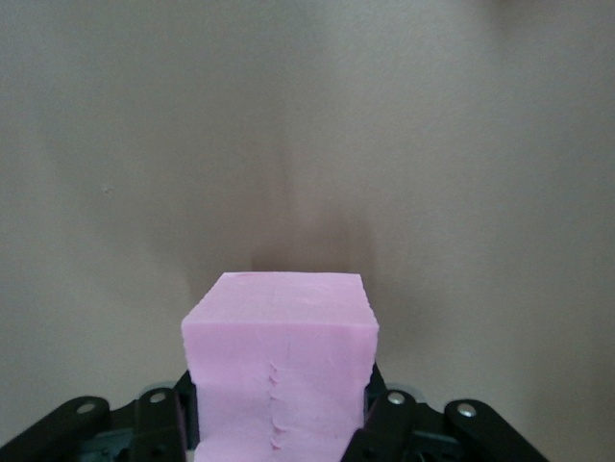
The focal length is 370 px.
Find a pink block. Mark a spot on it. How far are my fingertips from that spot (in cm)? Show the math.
Where the fingertips would meet: pixel (287, 376), depth ≈ 16.4 cm
Pink block: pixel (281, 344), depth ≈ 12.4 cm
Forward = object depth - fingertip depth = 12.4 - 16.4 = -4.0 cm
Right of the fingertips ≈ 0.1 cm
Down from the fingertips ≈ -2.6 cm
Total distance = √(forward² + right² + down²) = √((-4.0)² + 0.1² + (-2.6)²) = 4.8 cm
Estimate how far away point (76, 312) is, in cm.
19.0
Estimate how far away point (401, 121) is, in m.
0.168
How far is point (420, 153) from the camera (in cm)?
17.0
